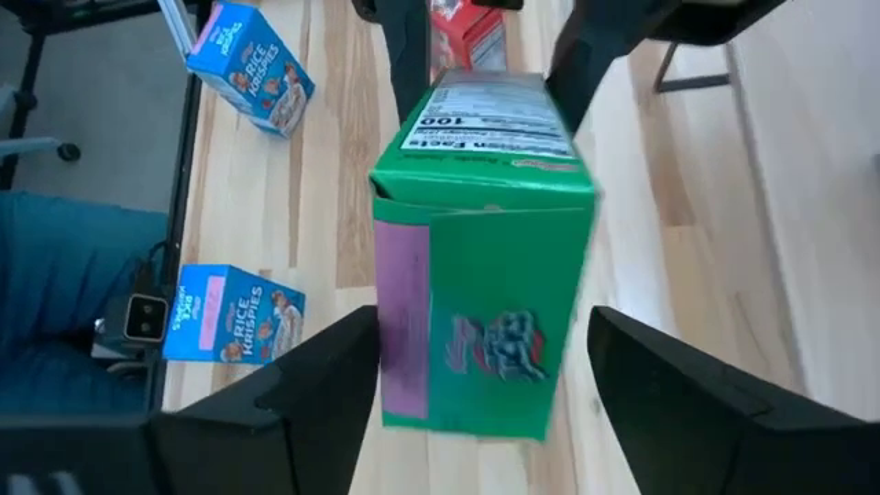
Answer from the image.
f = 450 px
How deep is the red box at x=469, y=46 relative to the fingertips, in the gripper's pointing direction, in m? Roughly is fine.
0.30 metres along the approach axis.
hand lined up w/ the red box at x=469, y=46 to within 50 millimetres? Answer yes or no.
no
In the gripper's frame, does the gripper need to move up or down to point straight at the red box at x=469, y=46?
Go up.
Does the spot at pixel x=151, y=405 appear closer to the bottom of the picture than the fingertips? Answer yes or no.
Yes.
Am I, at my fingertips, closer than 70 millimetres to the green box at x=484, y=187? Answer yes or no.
yes
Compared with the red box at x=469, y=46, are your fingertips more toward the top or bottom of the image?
The fingertips are closer to the bottom edge than the red box at x=469, y=46.
